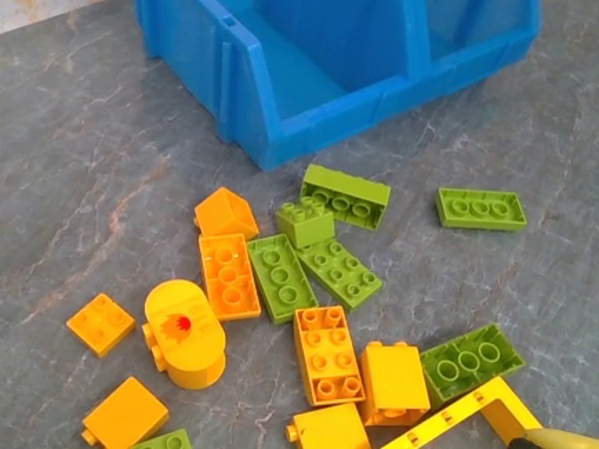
With x set to the orange lego at <131, 415>'s center column, would img[:, :x] contain the orange brick at <325, 347>'s center?
=> no
Reading the picture like a line of English text, which of the orange lego at <131, 415> or the orange brick at <325, 347> would you reach last?
=> the orange brick
Suppose a haze effect is added that grows stronger toward the top of the picture; which of the orange brick at <325, 347> or the orange lego at <131, 415> looks hazier?
=> the orange brick
